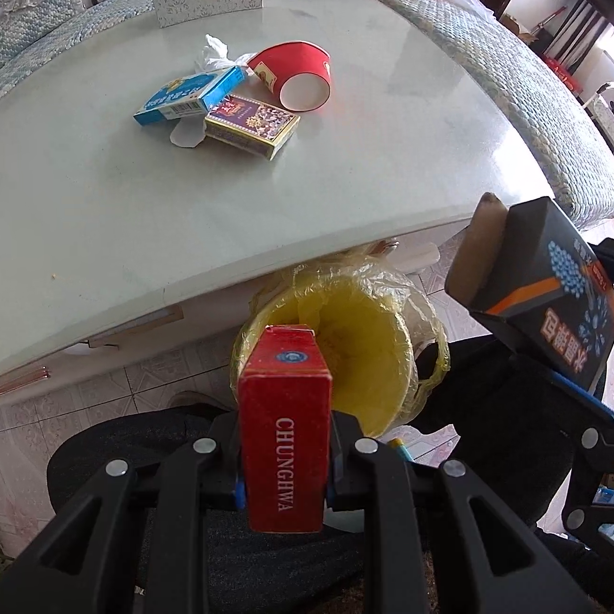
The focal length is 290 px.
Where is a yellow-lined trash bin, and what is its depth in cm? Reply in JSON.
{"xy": [369, 316], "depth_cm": 42.5}
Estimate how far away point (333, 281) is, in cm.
38.3
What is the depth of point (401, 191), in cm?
24.5
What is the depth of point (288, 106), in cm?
23.5
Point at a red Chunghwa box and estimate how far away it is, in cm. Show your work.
Pixel: (285, 380)
Edges: (240, 428), (329, 428)
Apparent size = 329 − 240 = 89 px
Real size ≈ 2.3 cm
Depth = focal length × real size ÷ apparent size = 290 × 2.3 ÷ 89 = 7.5 cm
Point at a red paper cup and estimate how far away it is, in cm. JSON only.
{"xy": [295, 71], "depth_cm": 19.5}
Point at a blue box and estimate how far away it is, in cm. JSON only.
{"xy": [193, 94], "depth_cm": 18.2}
